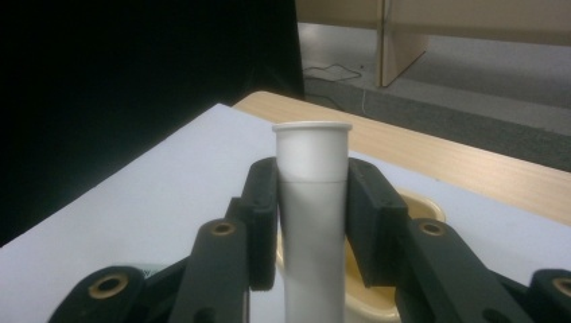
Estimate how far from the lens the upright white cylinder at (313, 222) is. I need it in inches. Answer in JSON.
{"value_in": 3.1}
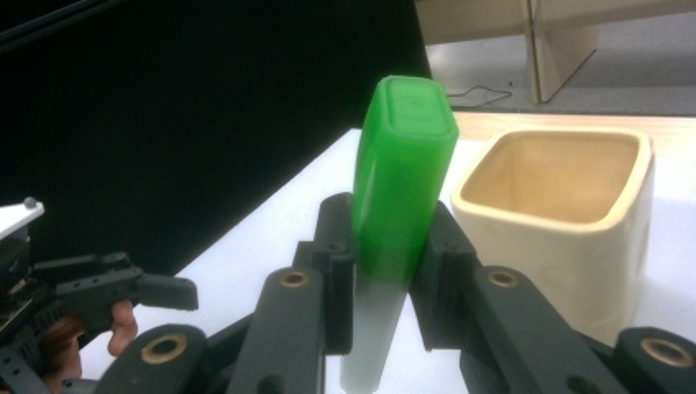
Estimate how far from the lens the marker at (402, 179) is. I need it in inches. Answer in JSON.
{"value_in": 2.9}
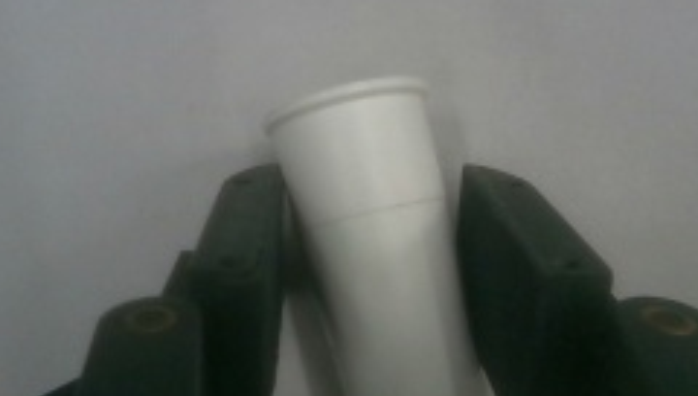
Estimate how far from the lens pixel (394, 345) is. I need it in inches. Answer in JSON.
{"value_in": 3.2}
